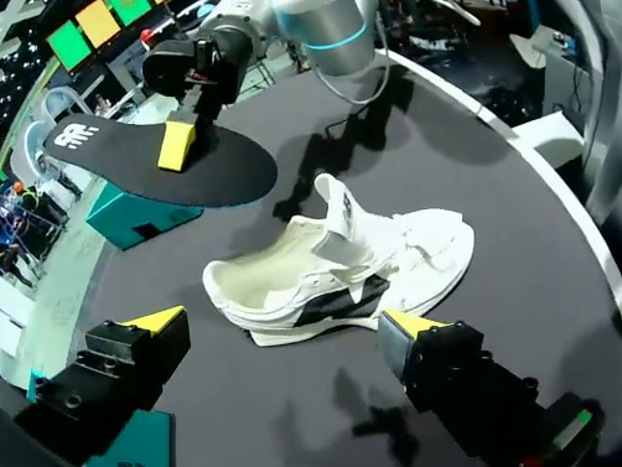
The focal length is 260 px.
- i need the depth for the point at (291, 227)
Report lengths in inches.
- 9.8 inches.
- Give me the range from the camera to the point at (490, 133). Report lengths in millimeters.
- 374 millimeters.
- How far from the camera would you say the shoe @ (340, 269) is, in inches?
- 8.5 inches.
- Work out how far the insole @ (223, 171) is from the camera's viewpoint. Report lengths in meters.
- 0.201 meters.
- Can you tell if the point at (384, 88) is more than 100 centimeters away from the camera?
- Nope.
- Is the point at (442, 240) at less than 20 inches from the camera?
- Yep.
